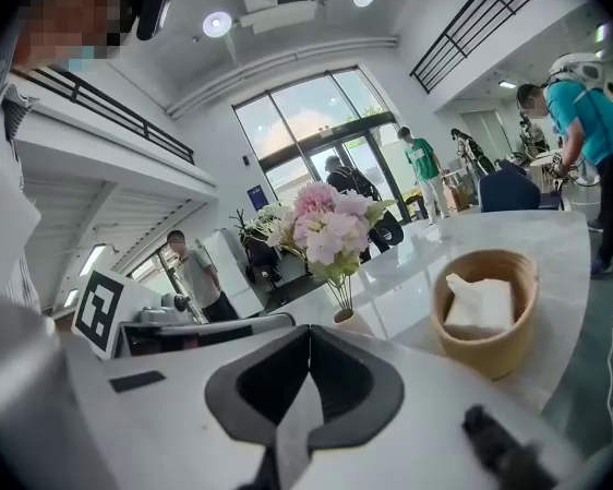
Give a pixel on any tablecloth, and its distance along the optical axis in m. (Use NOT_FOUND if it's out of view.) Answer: NOT_FOUND
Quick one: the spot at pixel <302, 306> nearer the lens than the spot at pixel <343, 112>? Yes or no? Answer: Yes
